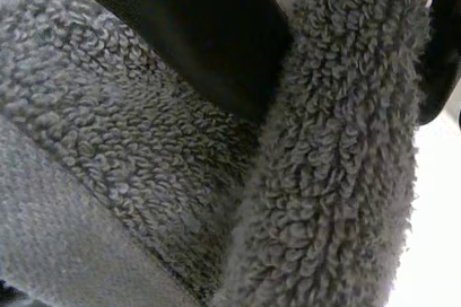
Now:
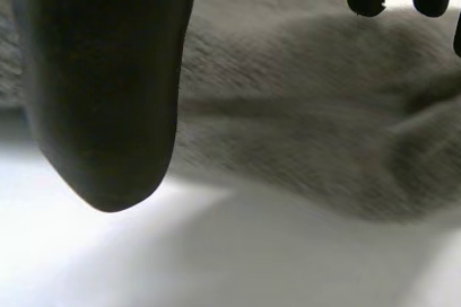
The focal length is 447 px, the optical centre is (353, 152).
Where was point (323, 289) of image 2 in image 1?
out of view
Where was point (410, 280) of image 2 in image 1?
out of view
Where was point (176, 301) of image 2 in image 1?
out of view
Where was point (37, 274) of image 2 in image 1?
out of view
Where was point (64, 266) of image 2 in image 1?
out of view
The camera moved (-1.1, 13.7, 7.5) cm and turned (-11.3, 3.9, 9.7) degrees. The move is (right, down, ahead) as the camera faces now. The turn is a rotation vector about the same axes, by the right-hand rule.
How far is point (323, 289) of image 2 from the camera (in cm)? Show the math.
Match in image 1: out of view, so can't triangulate
Estimated depth ≈ 15.8 cm
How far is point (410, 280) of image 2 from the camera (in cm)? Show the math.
Match in image 1: out of view, so can't triangulate
Estimated depth ≈ 17.6 cm
